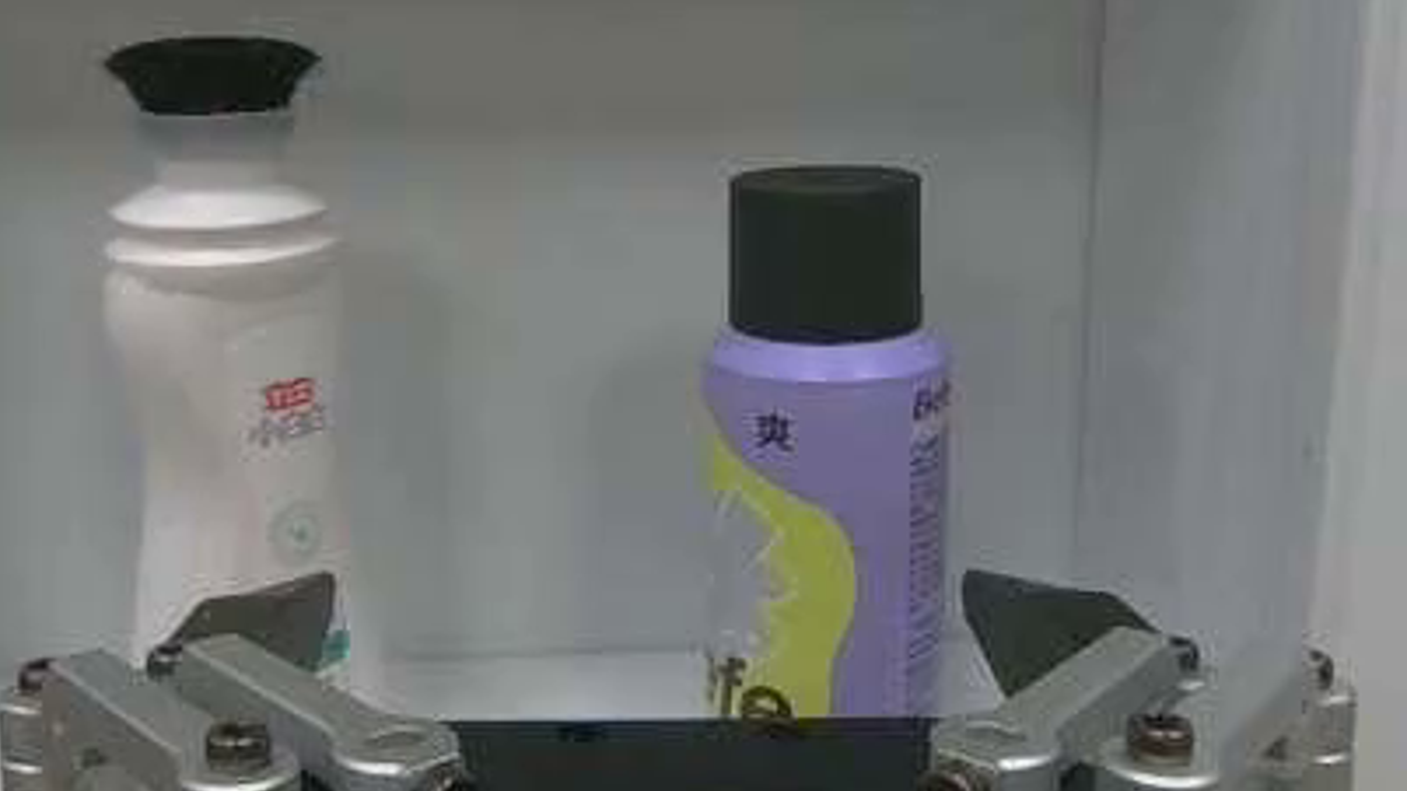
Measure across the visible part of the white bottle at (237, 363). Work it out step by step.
Actual size ≈ 3.6 cm
Edge pixels: (124, 370), (333, 358)
Size in pixels = √((333 - 124)² + (370 - 358)²) = 209 px
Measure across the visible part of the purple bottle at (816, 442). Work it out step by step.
Actual size ≈ 4.1 cm
Edge pixels: (712, 442), (946, 442)
Size in pixels = 946 - 712 = 234 px
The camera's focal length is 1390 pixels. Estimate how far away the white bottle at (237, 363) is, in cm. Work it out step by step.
Distance from the camera = focal length · actual size / size in pixels = 1390 · 3.6 / 209 = 23.9 cm
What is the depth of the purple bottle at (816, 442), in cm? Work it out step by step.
Distance from the camera = focal length · actual size / size in pixels = 1390 · 4.1 / 234 = 24.4 cm
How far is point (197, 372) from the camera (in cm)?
23.9
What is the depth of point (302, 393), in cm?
24.6
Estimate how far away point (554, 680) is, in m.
0.316
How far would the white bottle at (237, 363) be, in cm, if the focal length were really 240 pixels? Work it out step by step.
Distance from the camera = focal length · actual size / size in pixels = 240 · 3.6 / 209 = 4.1 cm
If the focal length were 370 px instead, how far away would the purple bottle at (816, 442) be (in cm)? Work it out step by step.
Distance from the camera = focal length · actual size / size in pixels = 370 · 4.1 / 234 = 6.5 cm
